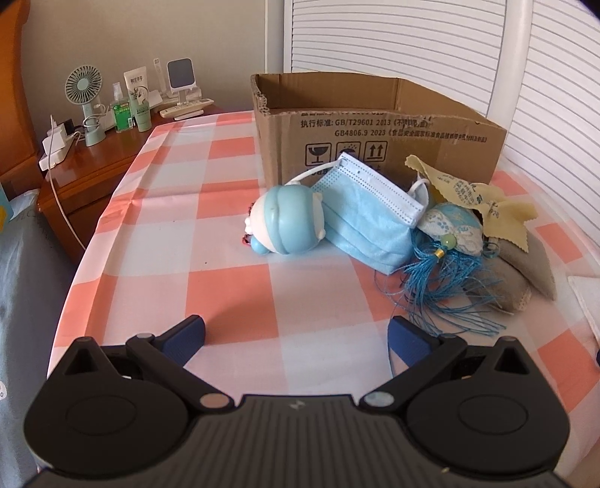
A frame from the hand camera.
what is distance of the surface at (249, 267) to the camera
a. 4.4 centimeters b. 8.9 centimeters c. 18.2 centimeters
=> c.
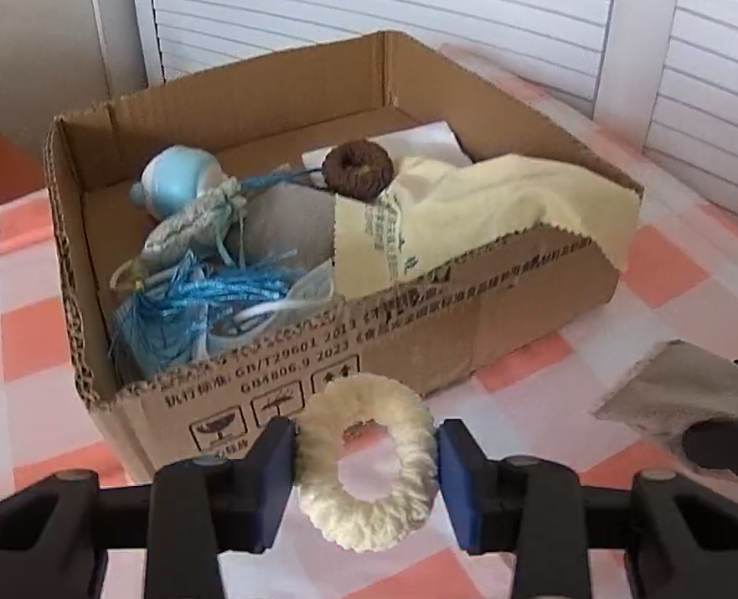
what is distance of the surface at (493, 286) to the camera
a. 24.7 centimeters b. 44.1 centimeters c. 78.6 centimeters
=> a.
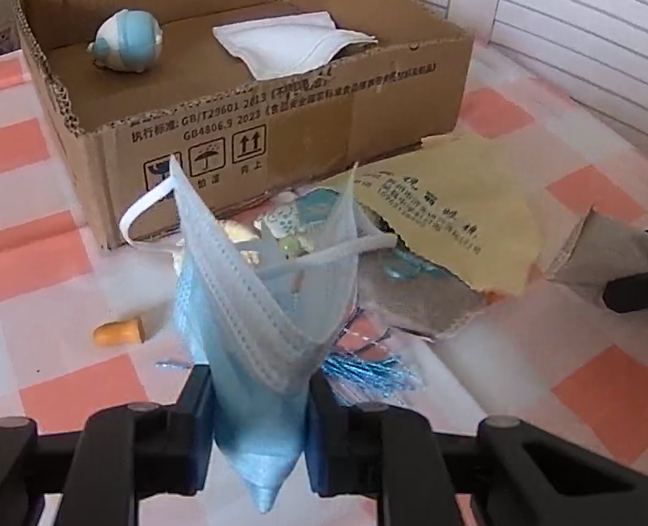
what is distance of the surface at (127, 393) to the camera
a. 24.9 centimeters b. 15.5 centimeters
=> a.
